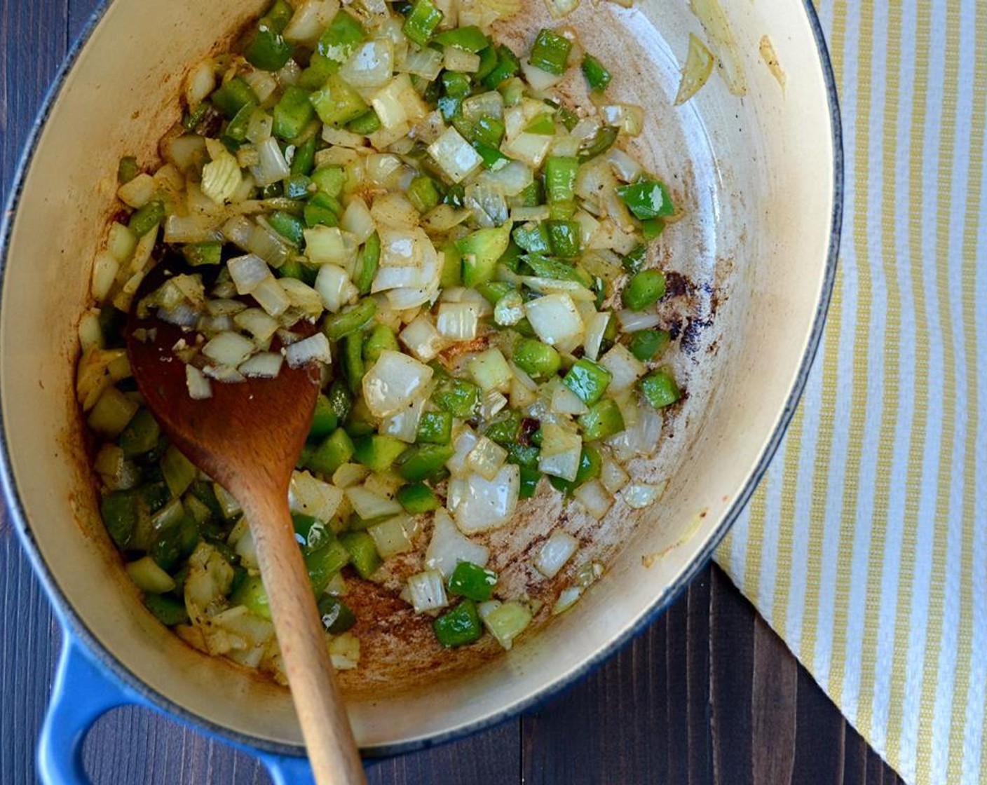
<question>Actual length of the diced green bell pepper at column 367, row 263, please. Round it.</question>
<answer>0.02 m</answer>
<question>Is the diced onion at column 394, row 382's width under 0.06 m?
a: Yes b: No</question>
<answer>a: Yes</answer>
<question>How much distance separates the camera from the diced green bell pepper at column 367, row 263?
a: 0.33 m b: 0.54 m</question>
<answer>b: 0.54 m</answer>
